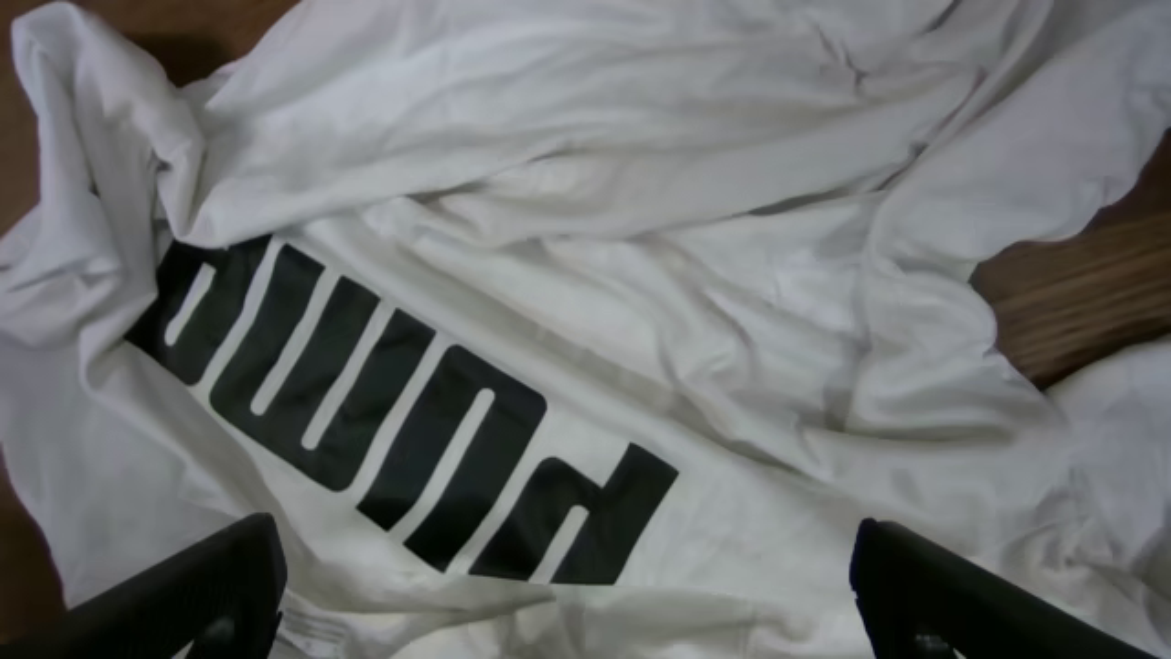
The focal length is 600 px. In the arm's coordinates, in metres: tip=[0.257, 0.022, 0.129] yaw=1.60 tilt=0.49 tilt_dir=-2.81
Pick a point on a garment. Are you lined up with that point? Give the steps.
Garment: at (485, 291)
Where the gripper would land: (637, 430)
Error right in the picture ~ -0.062 m
Error up in the picture ~ 0.055 m
Picture right, in the arm's axes = (cos(yaw), sin(yaw)) = (cos(1.60), sin(1.60)) = (-0.029, 1.000)
Picture up, in the arm's axes = (-sin(yaw), cos(yaw)) = (-1.000, -0.029)
Move = error right * picture right + error up * picture up = -0.062 * (-0.029, 1.000) + 0.055 * (-1.000, -0.029) = (-0.053, -0.064) m
Target = tip + move = (0.257, 0.022) + (-0.053, -0.064) = (0.204, -0.042) m
Distance to move = sqrt((-0.053)**2 + (-0.064)**2) = 0.083 m
Lined up (within 0.02 m)? 0.083 >= 0.02, so no
